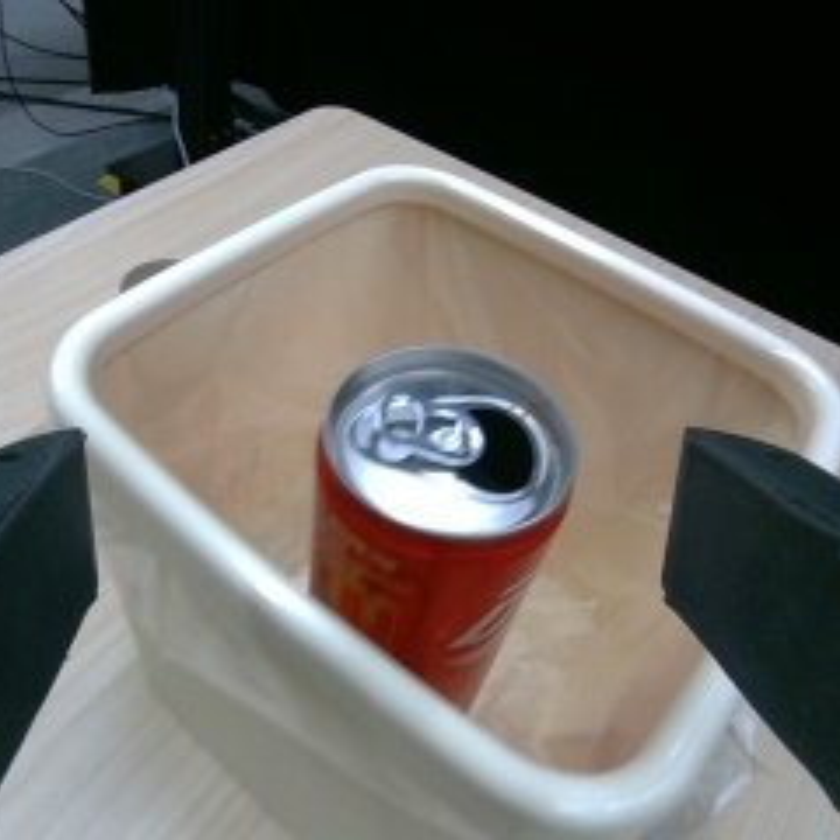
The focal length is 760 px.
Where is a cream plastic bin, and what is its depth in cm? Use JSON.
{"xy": [404, 260], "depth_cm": 26.2}
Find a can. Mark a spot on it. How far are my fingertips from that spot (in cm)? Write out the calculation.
Where the fingertips would meet: pixel (390, 470), depth ≈ 11.4 cm
Can: pixel (446, 446), depth ≈ 16.3 cm
Forward = object depth - fingertip depth = 16.3 - 11.4 = 4.9 cm
Right of the fingertips ≈ 1.6 cm
Down from the fingertips ≈ -0.2 cm
Straight-line distance = sqrt(forward^2 + right^2 + down^2) = sqrt(4.9^2 + 1.6^2 + (-0.2)^2) = 5.2 cm
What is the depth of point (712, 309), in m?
0.215
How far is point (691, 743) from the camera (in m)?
0.130
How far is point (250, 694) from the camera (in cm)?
16.5
